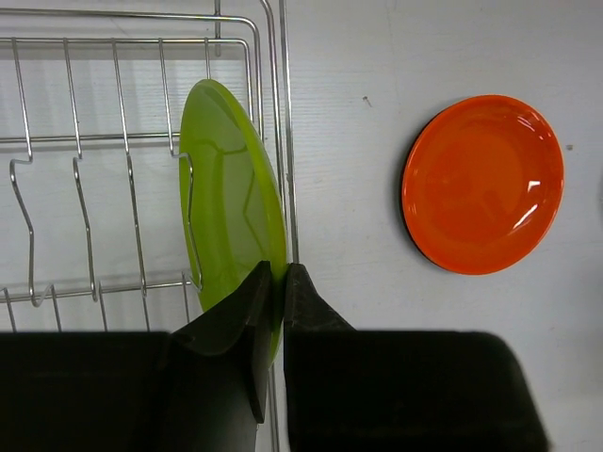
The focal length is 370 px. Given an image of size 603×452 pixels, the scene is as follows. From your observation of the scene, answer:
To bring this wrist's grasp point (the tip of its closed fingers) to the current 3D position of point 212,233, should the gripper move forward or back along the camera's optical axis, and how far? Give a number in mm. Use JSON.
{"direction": "forward", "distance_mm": 79}

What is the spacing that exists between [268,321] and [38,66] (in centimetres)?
26.2

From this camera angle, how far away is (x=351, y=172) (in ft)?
1.013

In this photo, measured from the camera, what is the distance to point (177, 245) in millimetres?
294

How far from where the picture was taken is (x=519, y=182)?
0.332 metres

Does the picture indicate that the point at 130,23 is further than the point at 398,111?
No

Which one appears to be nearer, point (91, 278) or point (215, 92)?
point (215, 92)

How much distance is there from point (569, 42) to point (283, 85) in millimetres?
258

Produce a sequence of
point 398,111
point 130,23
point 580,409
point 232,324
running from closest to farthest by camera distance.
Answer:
point 232,324 → point 130,23 → point 398,111 → point 580,409

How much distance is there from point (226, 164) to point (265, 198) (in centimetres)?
6.4

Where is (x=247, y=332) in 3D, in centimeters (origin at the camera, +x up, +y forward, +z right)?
(-2.2, 7.9, -1.0)

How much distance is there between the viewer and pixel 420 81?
30.6 centimetres

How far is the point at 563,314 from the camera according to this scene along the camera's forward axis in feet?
1.218

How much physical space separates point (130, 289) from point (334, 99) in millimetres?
223

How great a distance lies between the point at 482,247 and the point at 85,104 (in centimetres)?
34.6

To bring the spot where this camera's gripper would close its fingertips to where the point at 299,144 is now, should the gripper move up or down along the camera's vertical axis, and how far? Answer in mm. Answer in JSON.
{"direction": "up", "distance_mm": 85}

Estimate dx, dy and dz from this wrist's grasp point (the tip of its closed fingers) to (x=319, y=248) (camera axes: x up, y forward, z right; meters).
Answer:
(0.001, 0.166, 0.027)

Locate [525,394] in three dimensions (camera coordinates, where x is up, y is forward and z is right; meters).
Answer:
(-0.014, 0.031, 0.020)

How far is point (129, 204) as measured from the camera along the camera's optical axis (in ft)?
0.927

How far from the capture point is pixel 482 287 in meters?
0.350

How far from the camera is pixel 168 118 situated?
26.8cm

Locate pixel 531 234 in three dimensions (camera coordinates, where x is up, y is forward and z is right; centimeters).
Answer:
(-0.5, 33.3, 21.6)

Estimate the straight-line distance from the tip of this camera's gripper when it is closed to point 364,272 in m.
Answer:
0.190

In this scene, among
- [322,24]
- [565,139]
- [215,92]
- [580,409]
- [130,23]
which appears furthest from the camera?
[580,409]

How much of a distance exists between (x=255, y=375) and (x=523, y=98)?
13.79 inches

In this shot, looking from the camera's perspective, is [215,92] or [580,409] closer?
[215,92]

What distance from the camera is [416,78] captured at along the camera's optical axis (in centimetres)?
30.5
